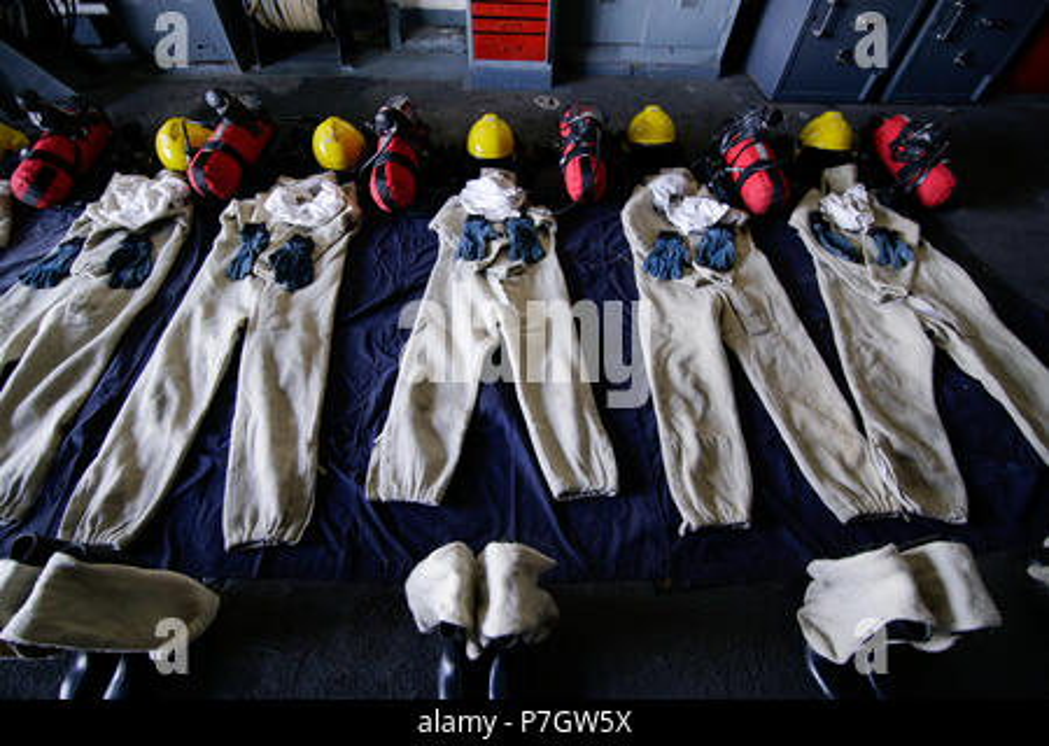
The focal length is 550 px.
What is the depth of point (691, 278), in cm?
154.2
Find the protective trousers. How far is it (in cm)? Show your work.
Pixel: (264, 374)
Opposite edges: (120, 546), (334, 178)
Apparent size = √((334 − 120)² + (546 − 178)²) = 426 px
True size ≈ 102.6 cm
Depth = focal length × true size / apparent size = 550 × 102.6 / 426 = 132.5 cm
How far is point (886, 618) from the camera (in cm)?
94.2
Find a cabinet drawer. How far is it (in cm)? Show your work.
Pixel: (509, 26)
Opposite edges: (474, 24), (544, 26)
Apparent size = √((544 − 474)² + (26 − 24)²) = 70 px
True size ≈ 31.2 cm
Depth = focal length × true size / apparent size = 550 × 31.2 / 70 = 245.1 cm
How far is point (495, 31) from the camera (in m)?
2.475
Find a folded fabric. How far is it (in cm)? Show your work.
Pixel: (896, 600)
Opposite edges: (798, 611), (984, 588)
Apparent size = √((984 − 798)² + (611 − 588)²) = 187 px
True size ≈ 33.8 cm
Depth = focal length × true size / apparent size = 550 × 33.8 / 187 = 99.4 cm
